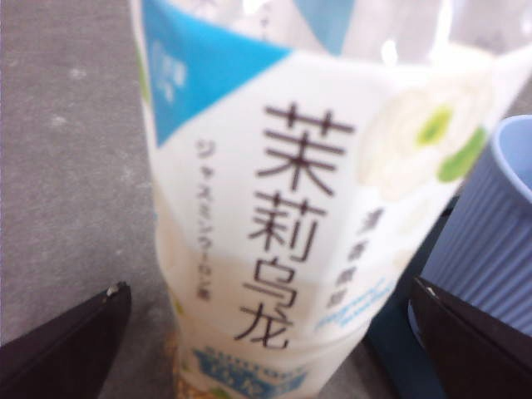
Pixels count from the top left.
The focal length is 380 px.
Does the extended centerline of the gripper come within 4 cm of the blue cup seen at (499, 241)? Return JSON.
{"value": false}

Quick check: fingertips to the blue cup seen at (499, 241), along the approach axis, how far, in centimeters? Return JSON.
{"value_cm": 2.0}

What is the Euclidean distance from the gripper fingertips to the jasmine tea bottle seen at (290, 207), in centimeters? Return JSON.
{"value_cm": 6.7}

